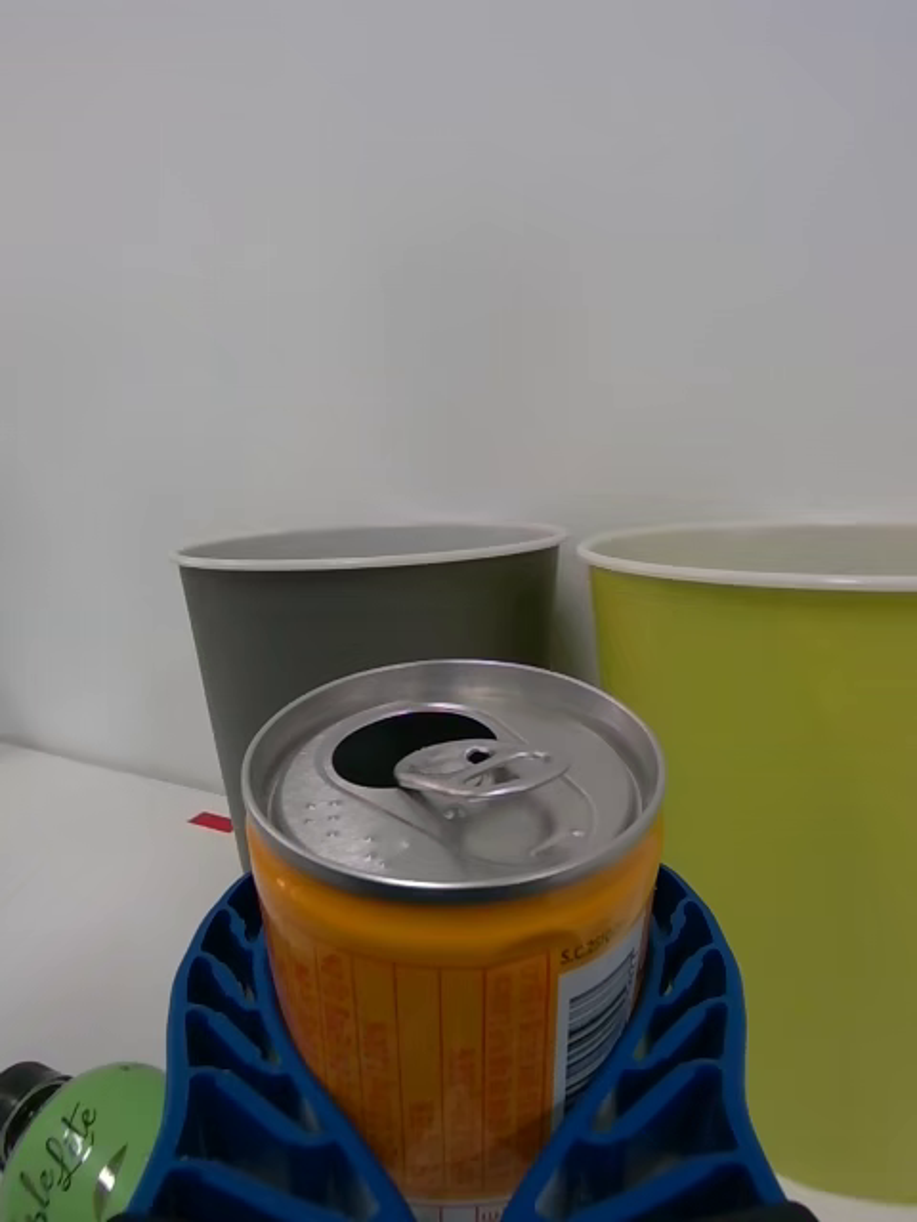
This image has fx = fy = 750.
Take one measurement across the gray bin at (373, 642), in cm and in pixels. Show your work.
Physical span: about 17.4 cm
Opposite edges: (205, 688), (551, 617)
Apparent span = sqrt((551 - 205)^2 + (688 - 617)^2) = 353 px
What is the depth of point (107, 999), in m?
0.385
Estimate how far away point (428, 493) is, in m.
0.485
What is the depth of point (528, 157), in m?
0.414
